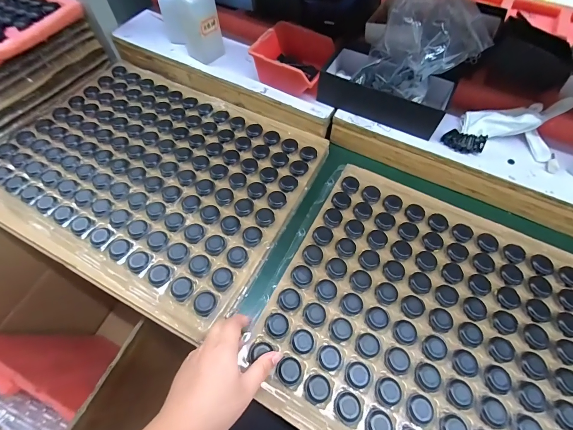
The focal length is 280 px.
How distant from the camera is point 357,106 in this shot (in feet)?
1.564

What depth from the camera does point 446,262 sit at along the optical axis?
41.6cm

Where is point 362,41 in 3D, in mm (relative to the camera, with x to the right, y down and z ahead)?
(143, -327, 528)

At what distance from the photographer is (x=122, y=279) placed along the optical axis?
0.376 metres

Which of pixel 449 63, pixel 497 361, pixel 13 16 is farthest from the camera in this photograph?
pixel 13 16

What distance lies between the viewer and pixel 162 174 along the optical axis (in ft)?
1.517

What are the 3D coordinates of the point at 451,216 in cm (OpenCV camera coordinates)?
(26.7, 0.2, 45.5)

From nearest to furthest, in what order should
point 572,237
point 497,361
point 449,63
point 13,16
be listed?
1. point 497,361
2. point 449,63
3. point 572,237
4. point 13,16

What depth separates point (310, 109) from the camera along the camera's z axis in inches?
19.47

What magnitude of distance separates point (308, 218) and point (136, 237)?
25.6 cm

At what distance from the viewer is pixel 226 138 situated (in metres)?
0.507

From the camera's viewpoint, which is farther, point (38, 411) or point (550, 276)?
point (38, 411)

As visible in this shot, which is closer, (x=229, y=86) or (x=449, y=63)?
(x=449, y=63)

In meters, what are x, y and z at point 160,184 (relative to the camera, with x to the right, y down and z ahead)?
(-0.203, -0.048, 0.452)

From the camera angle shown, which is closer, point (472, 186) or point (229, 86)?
point (472, 186)

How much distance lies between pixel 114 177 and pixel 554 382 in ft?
2.193

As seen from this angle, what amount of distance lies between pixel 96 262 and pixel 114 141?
22.7cm

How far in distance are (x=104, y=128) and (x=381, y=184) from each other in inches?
19.79

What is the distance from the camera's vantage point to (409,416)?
317mm

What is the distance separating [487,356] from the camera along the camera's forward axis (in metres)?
0.351

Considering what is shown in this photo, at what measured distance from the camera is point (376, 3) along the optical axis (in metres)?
0.519

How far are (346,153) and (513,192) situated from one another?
266mm

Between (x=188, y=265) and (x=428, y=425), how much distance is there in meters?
0.343
